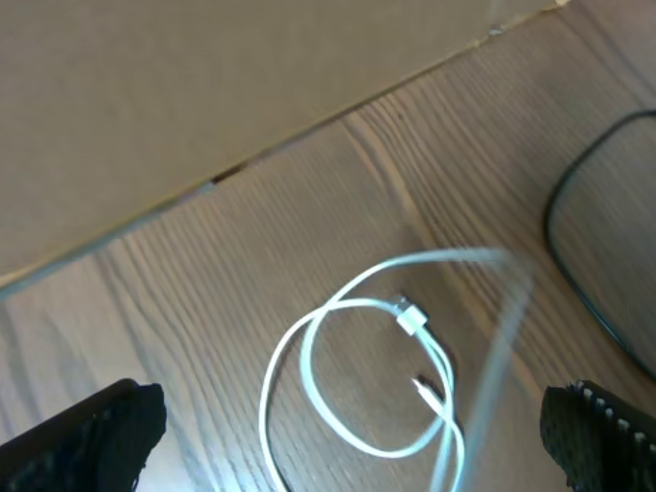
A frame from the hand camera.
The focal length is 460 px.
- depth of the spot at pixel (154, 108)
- approx. 24.0 cm
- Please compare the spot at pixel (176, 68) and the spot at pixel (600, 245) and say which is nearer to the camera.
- the spot at pixel (176, 68)
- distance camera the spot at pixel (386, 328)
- approx. 28.6 cm
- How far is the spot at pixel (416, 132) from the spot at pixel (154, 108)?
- approx. 17.4 cm
